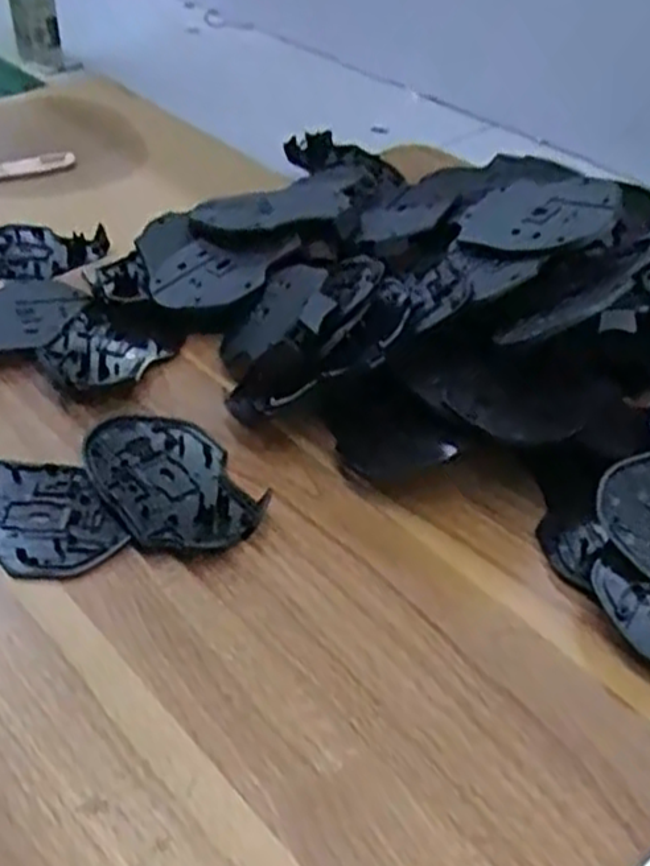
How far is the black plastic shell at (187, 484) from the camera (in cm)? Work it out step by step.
Edges: (97, 491), (269, 492)
Real size: about 9.2 cm
Size in pixels = sqrt((269 - 97)^2 + (492 - 491)^2) = 172 px
Focal length: about 920 px
Depth = focal length * real size / size in pixels = 920 * 9.2 / 172 = 49.2 cm
